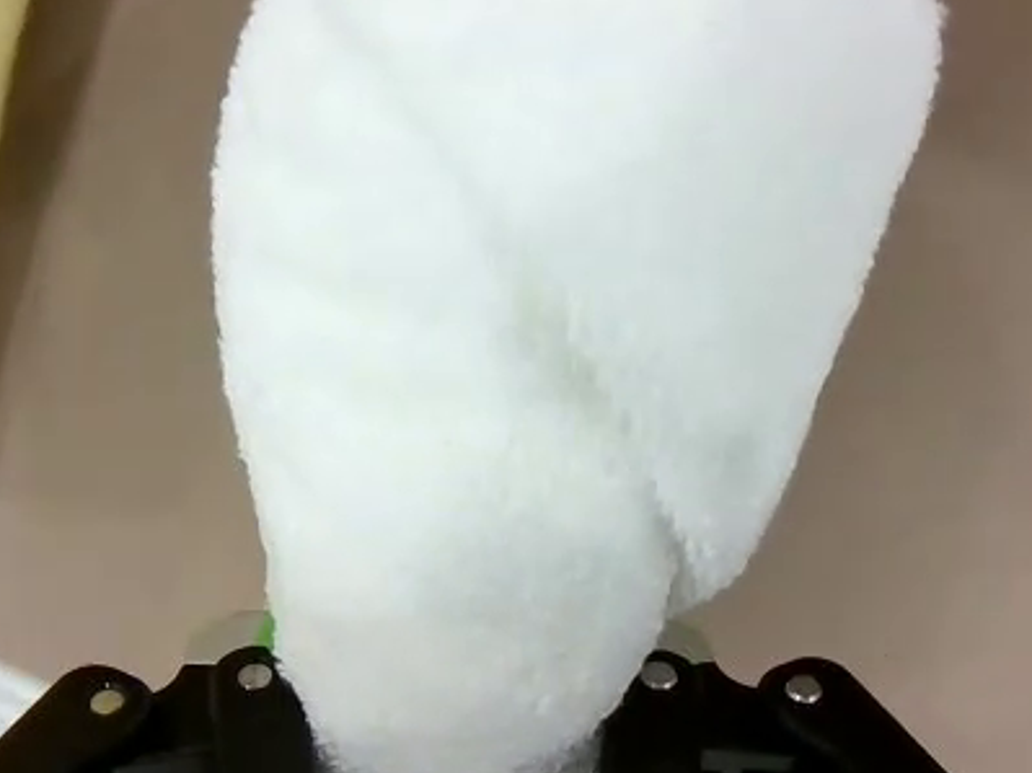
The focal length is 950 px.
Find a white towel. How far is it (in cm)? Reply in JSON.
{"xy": [552, 262], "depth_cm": 8.4}
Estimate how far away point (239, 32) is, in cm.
17.2
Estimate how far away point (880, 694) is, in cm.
22.2
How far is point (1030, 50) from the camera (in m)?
0.157
